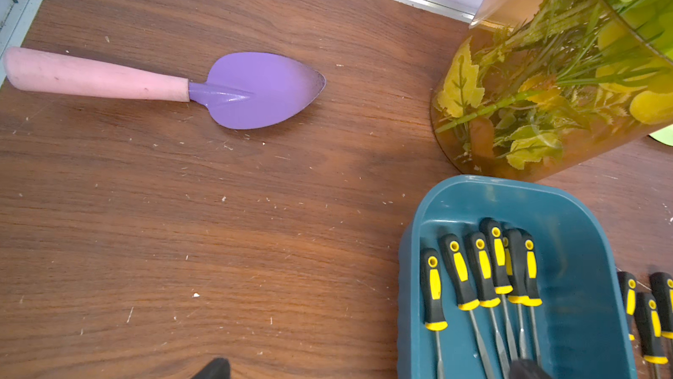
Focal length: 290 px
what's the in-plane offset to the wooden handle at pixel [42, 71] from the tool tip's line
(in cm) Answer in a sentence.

The move is 22.9cm to the left and 7.4cm up.

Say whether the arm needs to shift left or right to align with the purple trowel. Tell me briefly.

Left, that's it.

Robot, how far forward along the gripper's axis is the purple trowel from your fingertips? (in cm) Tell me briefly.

21.3cm in the pointing direction.

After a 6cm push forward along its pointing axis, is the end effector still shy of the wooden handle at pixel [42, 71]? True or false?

True

